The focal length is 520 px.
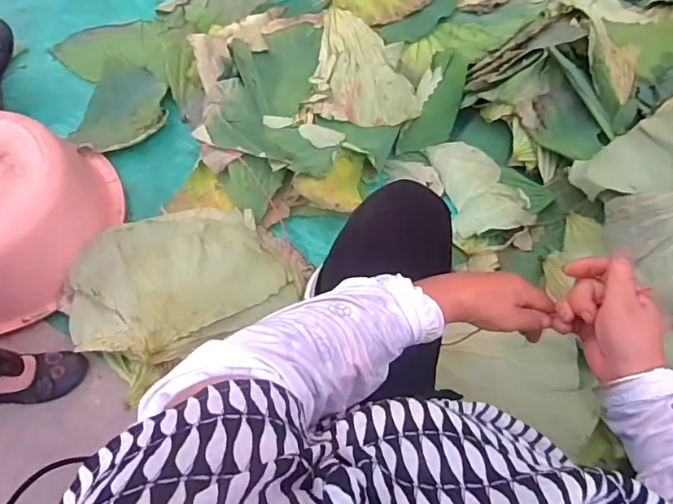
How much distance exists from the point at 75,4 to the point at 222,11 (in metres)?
0.405

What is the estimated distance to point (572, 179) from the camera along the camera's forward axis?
3.196 feet

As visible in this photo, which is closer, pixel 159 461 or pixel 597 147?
pixel 159 461

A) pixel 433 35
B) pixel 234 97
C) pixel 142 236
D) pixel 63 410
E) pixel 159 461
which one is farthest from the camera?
pixel 433 35

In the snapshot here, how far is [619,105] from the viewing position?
1.034 meters

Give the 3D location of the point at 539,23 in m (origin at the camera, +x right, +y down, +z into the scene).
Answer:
(0.434, -0.490, 1.110)

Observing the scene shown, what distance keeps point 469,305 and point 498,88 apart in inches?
27.23

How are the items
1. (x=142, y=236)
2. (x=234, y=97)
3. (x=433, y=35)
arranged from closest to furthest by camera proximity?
(x=142, y=236)
(x=234, y=97)
(x=433, y=35)

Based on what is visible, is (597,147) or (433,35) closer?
(597,147)

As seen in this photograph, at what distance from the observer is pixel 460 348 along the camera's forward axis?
0.819m

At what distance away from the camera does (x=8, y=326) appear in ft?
3.077

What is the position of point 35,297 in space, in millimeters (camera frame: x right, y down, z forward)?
(-550, 83, 941)

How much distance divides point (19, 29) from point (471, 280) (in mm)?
1395

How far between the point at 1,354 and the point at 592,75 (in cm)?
118.4

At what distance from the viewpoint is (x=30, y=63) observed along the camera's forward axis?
1.276 m

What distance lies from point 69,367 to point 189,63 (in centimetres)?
73.6

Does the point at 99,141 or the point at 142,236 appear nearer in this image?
the point at 142,236

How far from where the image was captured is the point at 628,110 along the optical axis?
41.00 inches

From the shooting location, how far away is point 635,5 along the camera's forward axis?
1.318m

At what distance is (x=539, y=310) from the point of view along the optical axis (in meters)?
0.503

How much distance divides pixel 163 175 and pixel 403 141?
0.530 metres

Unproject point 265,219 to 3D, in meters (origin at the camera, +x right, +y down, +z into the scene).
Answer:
(-0.143, -0.065, 1.040)

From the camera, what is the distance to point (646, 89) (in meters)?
1.130
